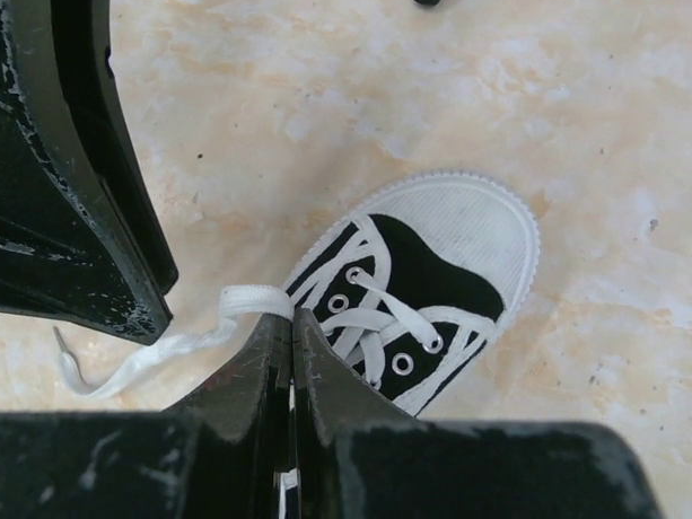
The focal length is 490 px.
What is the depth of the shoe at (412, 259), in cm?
21.7
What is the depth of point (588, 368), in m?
0.23
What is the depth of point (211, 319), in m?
0.27
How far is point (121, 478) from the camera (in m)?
0.03
